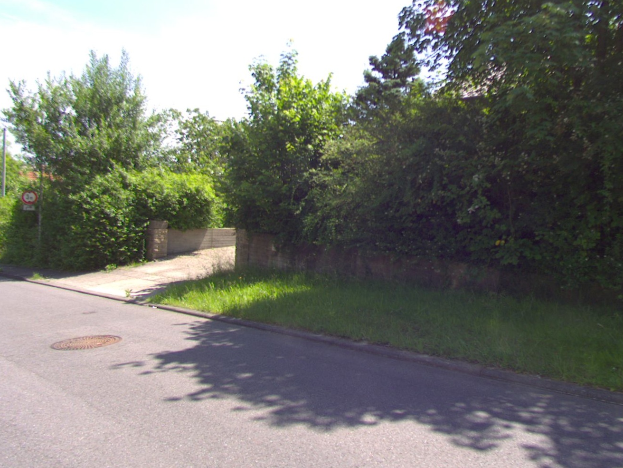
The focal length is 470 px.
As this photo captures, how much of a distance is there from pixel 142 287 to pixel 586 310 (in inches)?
388

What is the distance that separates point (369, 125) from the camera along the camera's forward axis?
8.90m

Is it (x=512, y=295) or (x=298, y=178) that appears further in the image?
(x=298, y=178)

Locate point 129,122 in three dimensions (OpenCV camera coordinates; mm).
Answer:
(-6834, -4084, 18310)

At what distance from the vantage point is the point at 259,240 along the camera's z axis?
40.1 ft

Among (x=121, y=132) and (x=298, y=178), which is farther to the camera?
(x=121, y=132)

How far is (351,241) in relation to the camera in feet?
32.1

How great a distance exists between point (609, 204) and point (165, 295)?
840 cm

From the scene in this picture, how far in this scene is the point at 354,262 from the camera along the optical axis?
9898mm

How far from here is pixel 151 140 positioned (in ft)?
65.1

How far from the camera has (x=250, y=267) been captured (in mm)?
11232

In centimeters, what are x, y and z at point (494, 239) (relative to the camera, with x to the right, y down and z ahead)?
(297, 10, 751)

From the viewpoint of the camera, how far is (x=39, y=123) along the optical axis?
1713cm

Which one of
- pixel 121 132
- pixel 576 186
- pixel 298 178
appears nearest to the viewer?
pixel 576 186

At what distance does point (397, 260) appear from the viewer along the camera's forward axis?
907 cm

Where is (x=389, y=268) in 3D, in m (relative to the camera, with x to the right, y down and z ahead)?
(1.53, 0.66, 9.16)

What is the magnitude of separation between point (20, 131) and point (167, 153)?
5.16 m

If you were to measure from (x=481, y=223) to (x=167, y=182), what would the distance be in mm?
12923

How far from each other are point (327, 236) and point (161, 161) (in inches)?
509

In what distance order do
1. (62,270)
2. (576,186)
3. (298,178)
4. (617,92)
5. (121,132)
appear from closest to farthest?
(617,92) → (576,186) → (298,178) → (62,270) → (121,132)

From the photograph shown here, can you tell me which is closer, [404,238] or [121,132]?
[404,238]

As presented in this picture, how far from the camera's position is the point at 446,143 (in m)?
7.63

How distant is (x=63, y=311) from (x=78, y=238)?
7.98 m
